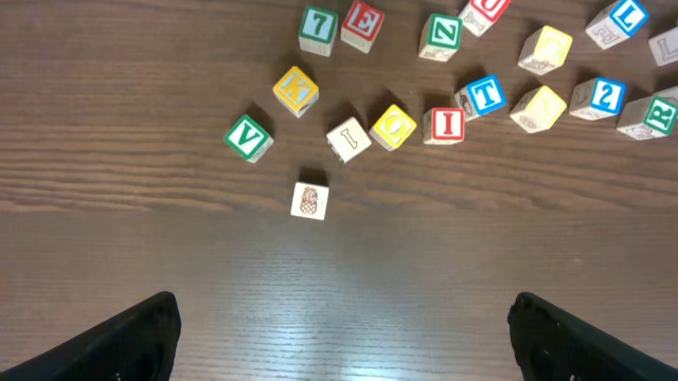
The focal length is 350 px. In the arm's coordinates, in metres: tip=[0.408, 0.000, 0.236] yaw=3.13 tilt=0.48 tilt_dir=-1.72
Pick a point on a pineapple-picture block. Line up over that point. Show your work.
Pineapple-picture block: pixel (308, 199)
Where the gripper would land: (322, 229)
Gap right in the image ≈ -0.013 m
Gap up in the image ≈ 0.030 m
Image right, in the arm's axes = (cos(yaw), sin(yaw)) = (cos(3.13), sin(3.13)) = (-1.000, 0.012)
Image up, in the arm's axes = (-sin(yaw), cos(yaw)) = (-0.012, -1.000)
Move = gap right × image right + gap up × image up = -0.013 × (-1.000, 0.012) + 0.030 × (-0.012, -1.000) = (0.013, -0.030) m
Target = tip + move = (0.408, 0.000) + (0.013, -0.030) = (0.421, -0.030) m
Length of the move = √(0.013² + (-0.030)²) = 0.033 m
Lined up before moving (within 0.02 m)? 0.033 ≥ 0.02, so no
